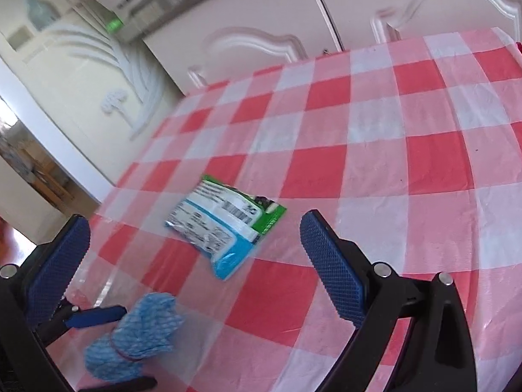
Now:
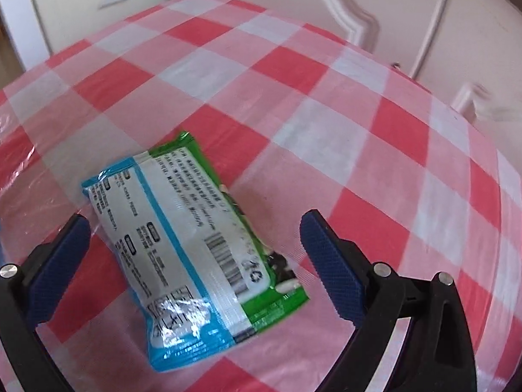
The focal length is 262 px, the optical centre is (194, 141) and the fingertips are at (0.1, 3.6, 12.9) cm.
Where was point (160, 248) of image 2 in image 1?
[202, 219]
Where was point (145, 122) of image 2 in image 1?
[185, 183]
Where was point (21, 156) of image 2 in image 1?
[127, 235]
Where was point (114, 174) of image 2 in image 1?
[176, 208]
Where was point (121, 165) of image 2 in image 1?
[178, 203]
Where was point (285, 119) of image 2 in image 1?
[253, 139]
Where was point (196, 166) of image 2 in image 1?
[211, 184]
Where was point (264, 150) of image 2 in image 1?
[245, 159]
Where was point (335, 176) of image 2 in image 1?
[287, 147]
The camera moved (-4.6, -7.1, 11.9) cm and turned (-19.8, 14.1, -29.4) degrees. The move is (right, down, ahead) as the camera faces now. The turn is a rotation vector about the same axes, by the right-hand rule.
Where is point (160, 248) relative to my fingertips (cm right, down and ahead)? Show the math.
Same point in image 1: (202, 219)
Lens distortion: small
With the camera's turn undone = (202, 219) rotated by (19.8, -14.1, 29.4) degrees = (123, 108)
Parallax in y = 108 - 248 = -140 px
Pixels from centre = 108 - 141 = -33 px
Depth = (focal length × move down - pixels from centre × move ahead) / parallax = (262 × (-7.1) - (-33) × 11.9) / (-140) = (-1860.2 - (-392.7)) / (-140) = -1467.5 / (-140) = 10.5 cm
Right of the camera ≈ -1.4 cm
Down from the camera ≈ 4.6 cm
Offset = (right, down, depth) - fingertips = (-1.4, 4.6, 10.5) - (0.1, 3.6, 12.9) = (-1.5, 1.0, -2.4) cm
Between the fingers? maybe
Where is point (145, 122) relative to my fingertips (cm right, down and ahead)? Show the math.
Same point in image 1: (185, 183)
Lens distortion: small
With the camera's turn undone = (185, 183) rotated by (19.8, -14.1, 29.4) degrees = (123, 67)
Parallax in y = 67 - 122 = -55 px
Pixels from centre = 67 - 141 = -74 px
Depth = (focal length × move down - pixels from centre × move ahead) / parallax = (262 × (-7.1) - (-74) × 11.9) / (-55) = (-1860.2 - (-880.6)) / (-55) = -979.6 / (-55) = 17.8 cm
Right of the camera = (x - centre x) × depth / focal length = (145 - 194) × 17.8 / 262 = -3.3 cm
Down from the camera = (y - centre y) × depth / focal length = (122 - 141) × 17.8 / 262 = -1.3 cm
Offset = (right, down, depth) - fingertips = (-3.3, -1.3, 17.8) - (0.1, 3.6, 12.9) = (-3.4, -4.9, 4.9) cm
Between the fingers? no
